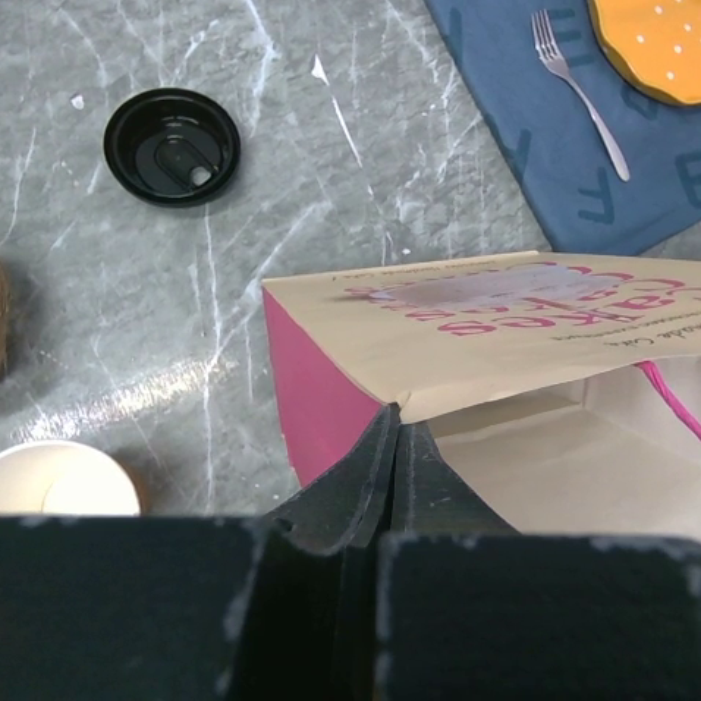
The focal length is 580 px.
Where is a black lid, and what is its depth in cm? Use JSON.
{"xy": [172, 140], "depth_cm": 41.4}
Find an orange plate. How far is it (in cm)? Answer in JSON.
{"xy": [684, 49], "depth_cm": 54.7}
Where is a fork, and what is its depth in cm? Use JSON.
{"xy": [547, 49], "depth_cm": 50.9}
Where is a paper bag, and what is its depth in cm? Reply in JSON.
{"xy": [563, 374], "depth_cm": 15.3}
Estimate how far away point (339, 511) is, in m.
0.08
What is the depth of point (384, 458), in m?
0.11
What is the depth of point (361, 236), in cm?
44.7
